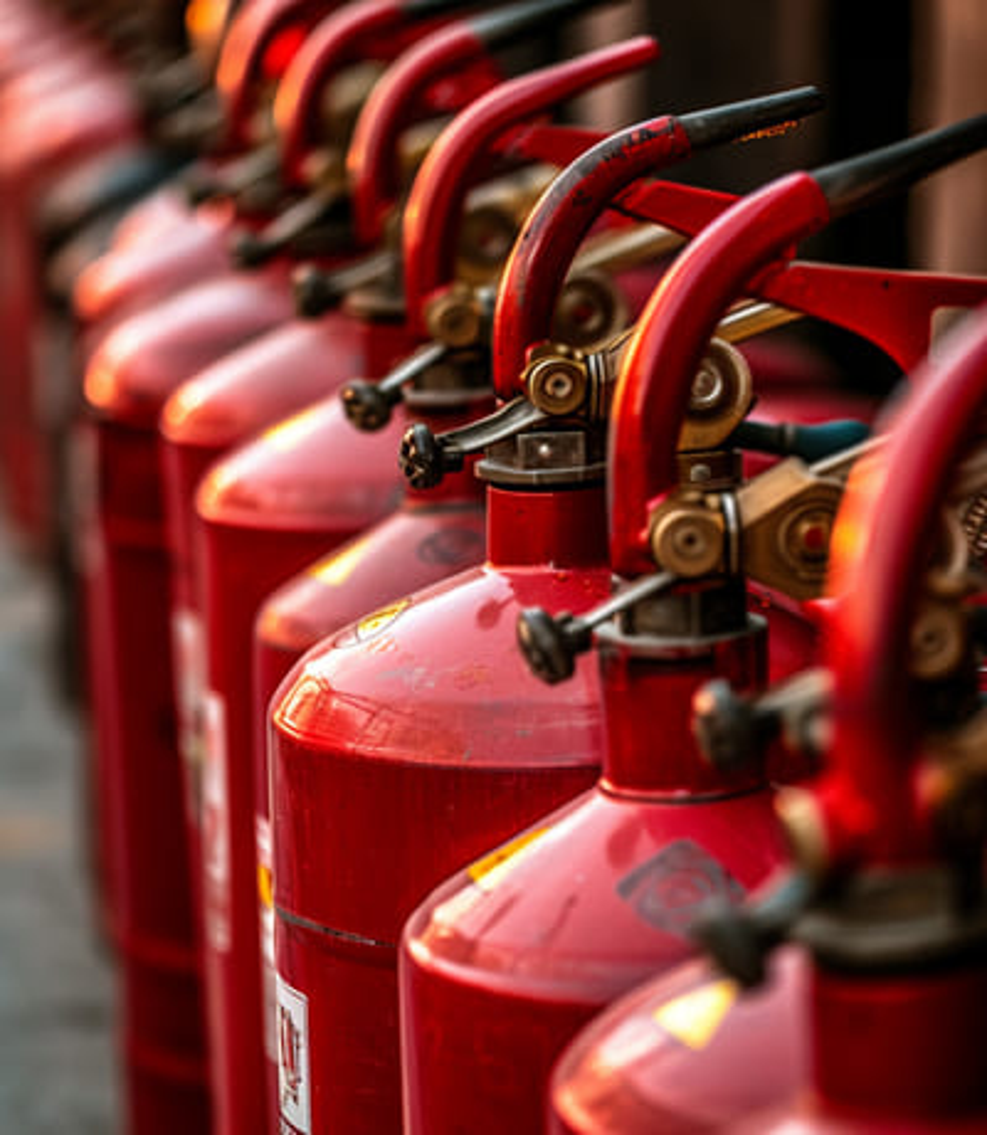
Give an estimate of the overall length of the extinguisher carrying handle at pixel (450, 201). No need to be exact.

around 0.2 meters

Which of the brass fitting at pixel (716, 398) and the white label at pixel (215, 825) is at the greater distance from the camera?

the white label

Which is the closer of the two, the black nozzle at pixel (578, 630) or the extinguisher carrying handle at pixel (450, 201)?

the black nozzle

